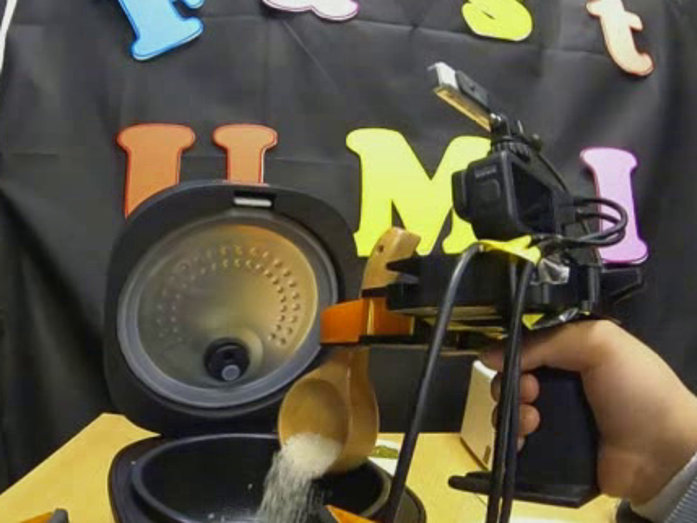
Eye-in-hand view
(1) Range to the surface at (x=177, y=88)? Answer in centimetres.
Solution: 100.5 centimetres
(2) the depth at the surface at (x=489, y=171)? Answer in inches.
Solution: 10.0 inches
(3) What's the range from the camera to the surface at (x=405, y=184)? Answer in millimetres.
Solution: 1080 millimetres
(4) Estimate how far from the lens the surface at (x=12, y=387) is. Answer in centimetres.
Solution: 88.9 centimetres
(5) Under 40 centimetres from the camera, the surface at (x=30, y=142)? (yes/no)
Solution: no
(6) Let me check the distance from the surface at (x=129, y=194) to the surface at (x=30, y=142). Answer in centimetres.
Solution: 26.1 centimetres
